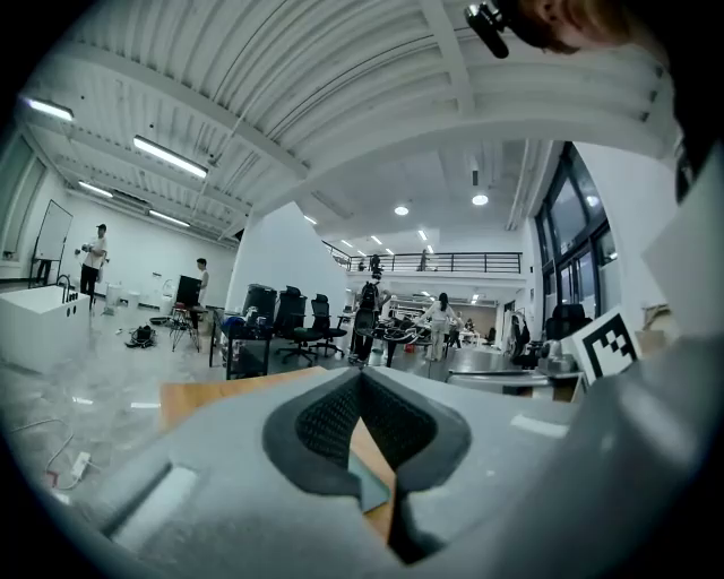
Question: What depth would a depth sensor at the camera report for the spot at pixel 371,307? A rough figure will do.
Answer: 2.9 metres

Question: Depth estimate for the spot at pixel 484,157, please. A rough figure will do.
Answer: 3.3 metres

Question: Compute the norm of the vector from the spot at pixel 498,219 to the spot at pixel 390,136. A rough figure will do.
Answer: 7.0 metres

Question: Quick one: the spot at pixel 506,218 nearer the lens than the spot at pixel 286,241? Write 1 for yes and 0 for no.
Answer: 0

